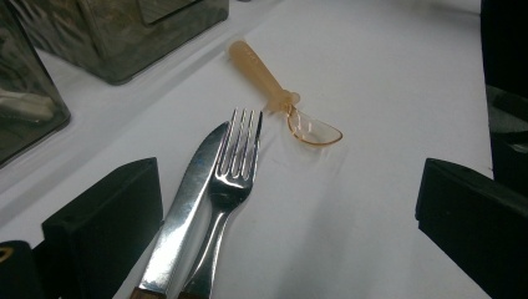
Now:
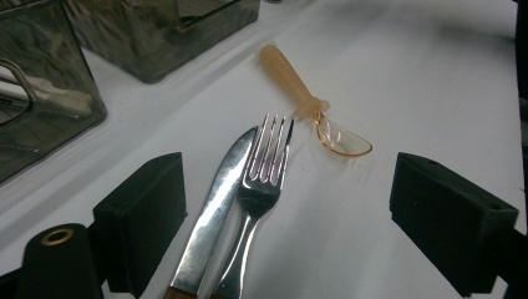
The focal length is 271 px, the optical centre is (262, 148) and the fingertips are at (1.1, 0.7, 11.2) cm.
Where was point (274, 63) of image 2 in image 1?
[244, 59]
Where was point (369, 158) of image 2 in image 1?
[341, 147]
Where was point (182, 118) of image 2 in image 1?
[150, 118]
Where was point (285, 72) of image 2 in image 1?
[255, 67]
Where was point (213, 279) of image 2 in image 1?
[183, 277]
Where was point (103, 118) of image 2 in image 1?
[67, 122]
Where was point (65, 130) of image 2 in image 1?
[24, 135]
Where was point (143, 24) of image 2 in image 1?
[103, 22]
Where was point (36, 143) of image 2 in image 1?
out of view
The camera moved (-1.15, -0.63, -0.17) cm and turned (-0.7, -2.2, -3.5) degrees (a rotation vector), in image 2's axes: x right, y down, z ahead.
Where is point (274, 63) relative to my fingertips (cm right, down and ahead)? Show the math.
Match in image 1: (244, 59)
Lens distortion: small
Corrected for the turn = (244, 59) rotated by (0.7, 2.2, 3.5) degrees = (260, 55)
Disparity in x = 260 - 274 = -14 px
Pixels from centre = 260 - 262 = -2 px
Depth = (focal length * move right - pixels from centre * move ahead) / disparity = (271 * (-1.15) - (-2) * (-0.17)) / (-14) = (-311.65 - 0.34) / (-14) = -311.99 / (-14) = 22.3 cm
Right of the camera = (x - centre x) * depth / focal length = (274 - 262) * 22.3 / 271 = 1.0 cm
Down from the camera = (y - centre y) * depth / focal length = (63 - 148) * 22.3 / 271 = -7.0 cm
Offset = (right, down, depth) - fingertips = (1.0, -7.0, 22.3) - (1.1, 0.7, 11.2) = (-0.1, -7.7, 11.1) cm
Between the fingers? no
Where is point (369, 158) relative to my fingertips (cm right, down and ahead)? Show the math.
Match in image 1: (341, 147)
Lens distortion: small
Corrected for the turn = (341, 147) rotated by (0.7, 2.2, 3.5) degrees = (352, 149)
Disparity in x = 352 - 369 = -17 px
Pixels from centre = 352 - 262 = 90 px
Depth = (focal length * move right - pixels from centre * move ahead) / disparity = (271 * (-1.15) - 90 * (-0.17)) / (-17) = (-311.65 - (-15.3)) / (-17) = -296.35 / (-17) = 17.4 cm
Right of the camera = (x - centre x) * depth / focal length = (369 - 262) * 17.4 / 271 = 6.9 cm
Down from the camera = (y - centre y) * depth / focal length = (158 - 148) * 17.4 / 271 = 0.6 cm
Offset = (right, down, depth) - fingertips = (6.9, 0.6, 17.4) - (1.1, 0.7, 11.2) = (5.8, -0.1, 6.2) cm
Between the fingers? no
